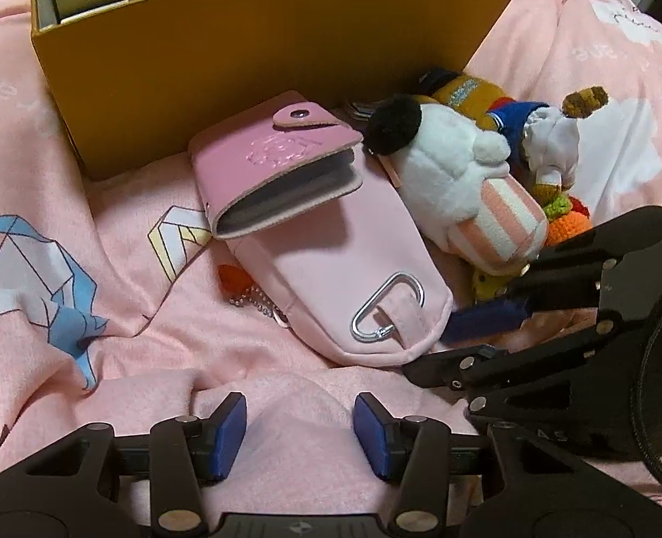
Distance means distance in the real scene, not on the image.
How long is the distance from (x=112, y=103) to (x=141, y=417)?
0.485 ft

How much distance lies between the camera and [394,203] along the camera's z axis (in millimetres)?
213

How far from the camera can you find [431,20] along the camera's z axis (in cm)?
22.0

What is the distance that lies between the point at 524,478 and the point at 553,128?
21.3 cm

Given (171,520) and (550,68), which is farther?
(550,68)

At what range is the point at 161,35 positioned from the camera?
0.148 meters

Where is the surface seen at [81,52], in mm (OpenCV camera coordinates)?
(-103, -96, 130)

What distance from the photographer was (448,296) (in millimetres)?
209

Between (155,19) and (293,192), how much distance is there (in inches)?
4.01

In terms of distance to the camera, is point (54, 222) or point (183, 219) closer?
point (54, 222)

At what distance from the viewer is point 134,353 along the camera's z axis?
0.567ft

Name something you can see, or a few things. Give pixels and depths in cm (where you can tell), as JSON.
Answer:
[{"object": "bead chain", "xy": [233, 278]}, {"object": "yellow box", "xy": [271, 42], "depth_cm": 18.7}]

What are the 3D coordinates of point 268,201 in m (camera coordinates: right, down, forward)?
(-0.027, -0.030, 0.175)

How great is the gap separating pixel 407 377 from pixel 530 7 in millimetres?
364

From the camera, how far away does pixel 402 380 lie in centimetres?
18.9

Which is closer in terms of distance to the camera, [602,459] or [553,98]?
[602,459]

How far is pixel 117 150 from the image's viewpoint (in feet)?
0.648

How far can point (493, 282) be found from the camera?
0.224 metres
